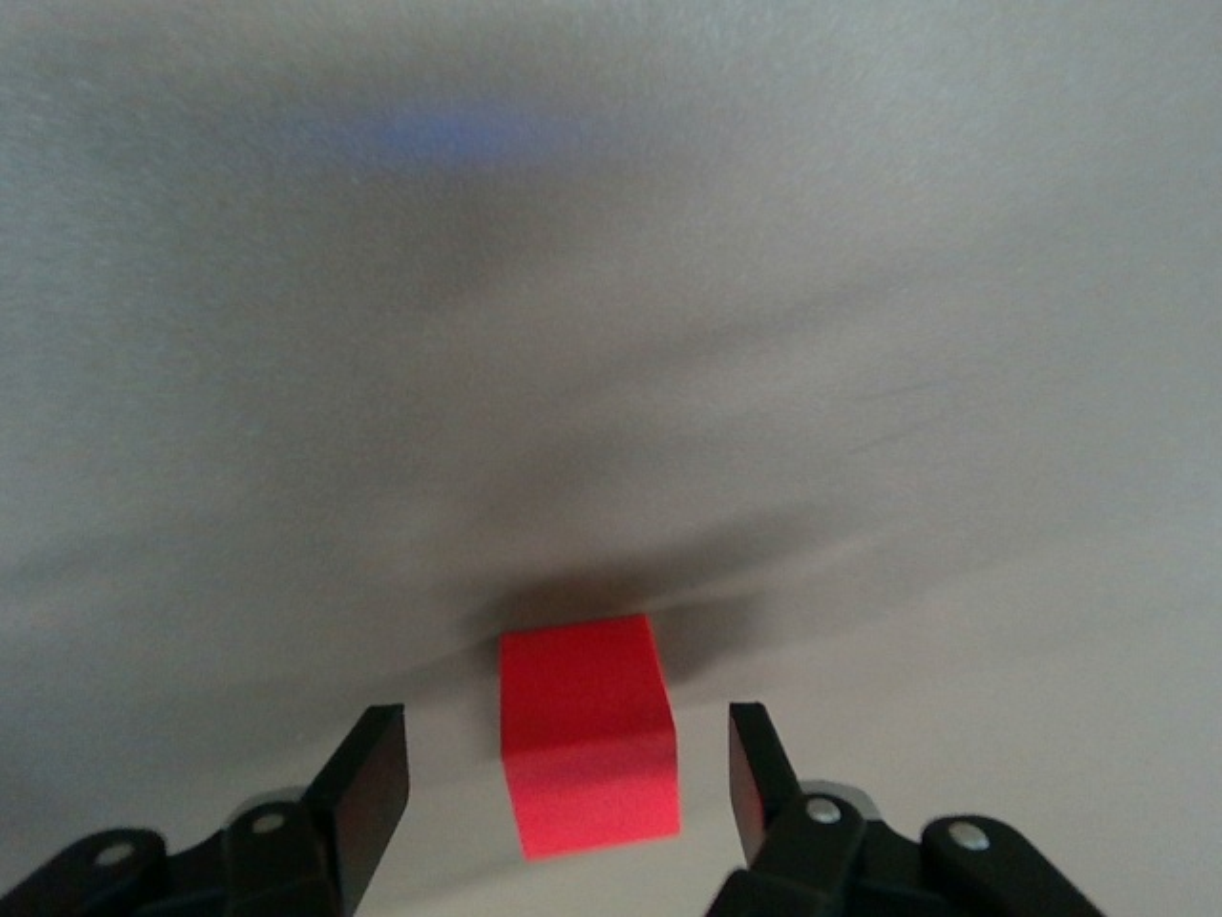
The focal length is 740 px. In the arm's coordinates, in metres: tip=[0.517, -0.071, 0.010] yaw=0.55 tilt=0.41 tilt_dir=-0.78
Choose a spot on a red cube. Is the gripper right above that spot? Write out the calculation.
Red cube: at (589, 738)
Where the gripper would land: (567, 730)
Offset right in the image: about 0.004 m
Offset up in the image: about 0.014 m
Image right, in the arm's axes = (cos(yaw), sin(yaw)) = (cos(0.55), sin(0.55)) = (0.853, 0.523)
Image up, in the arm's axes = (-sin(yaw), cos(yaw)) = (-0.523, 0.853)
Move = offset right * image right + offset up * image up = 0.004 * (0.853, 0.523) + 0.014 * (-0.523, 0.853) = (-0.004, 0.014) m
Target = tip + move = (0.517, -0.071) + (-0.004, 0.014) = (0.513, -0.057) m
Distance to move = sqrt((-0.004)^2 + 0.014^2) = 0.015 m
Lined up (within 0.02 m)? 0.015 < 0.02, so yes
